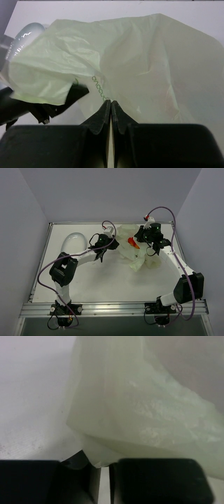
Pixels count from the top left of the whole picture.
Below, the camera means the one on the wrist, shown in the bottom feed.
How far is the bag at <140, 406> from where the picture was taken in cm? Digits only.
26.9
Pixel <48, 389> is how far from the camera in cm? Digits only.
24.3
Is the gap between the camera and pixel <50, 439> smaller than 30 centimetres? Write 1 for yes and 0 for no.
1
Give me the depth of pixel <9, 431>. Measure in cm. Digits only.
20.0
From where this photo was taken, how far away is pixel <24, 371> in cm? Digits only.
23.3
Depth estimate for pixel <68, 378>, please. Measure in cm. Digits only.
26.7
